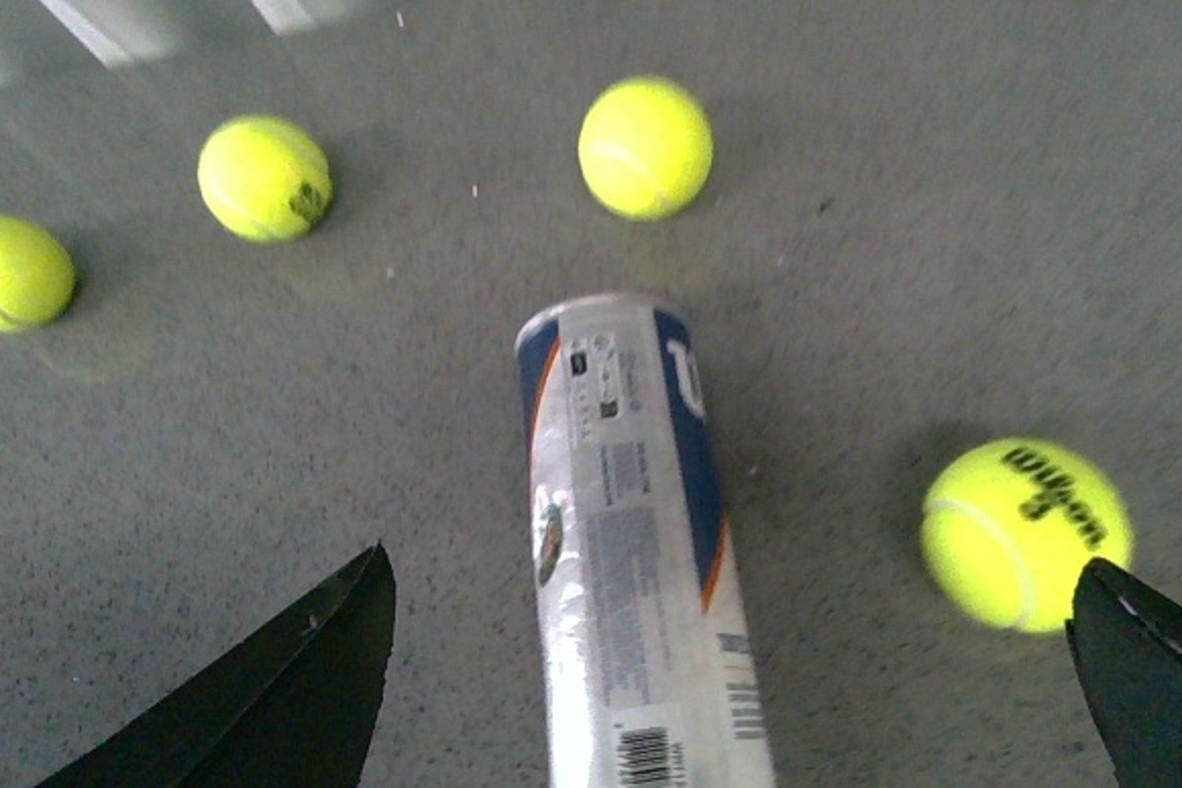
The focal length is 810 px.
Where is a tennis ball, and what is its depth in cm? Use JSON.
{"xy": [1022, 512], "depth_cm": 26.3}
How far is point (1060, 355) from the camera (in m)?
0.352
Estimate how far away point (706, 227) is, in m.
0.425
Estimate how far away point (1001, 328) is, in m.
0.364
